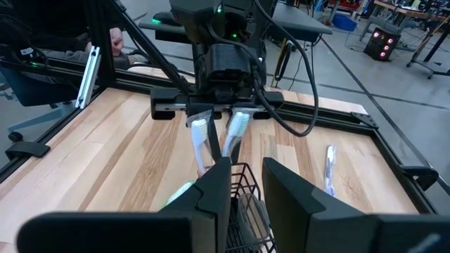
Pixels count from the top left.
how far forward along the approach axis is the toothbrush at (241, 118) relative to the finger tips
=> The toothbrush at (241, 118): 7.0 inches.
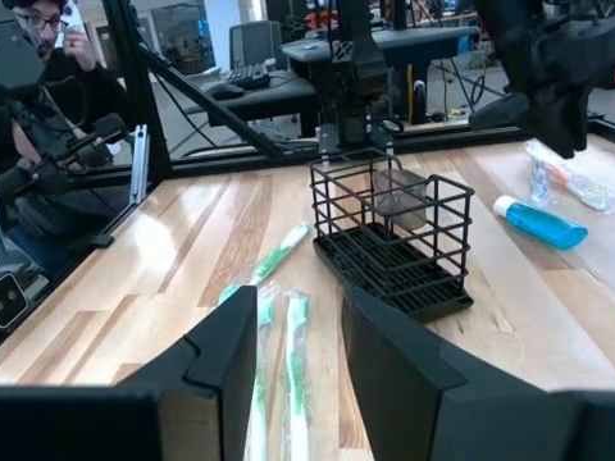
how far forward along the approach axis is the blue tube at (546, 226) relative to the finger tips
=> The blue tube at (546, 226): 11.0 inches.
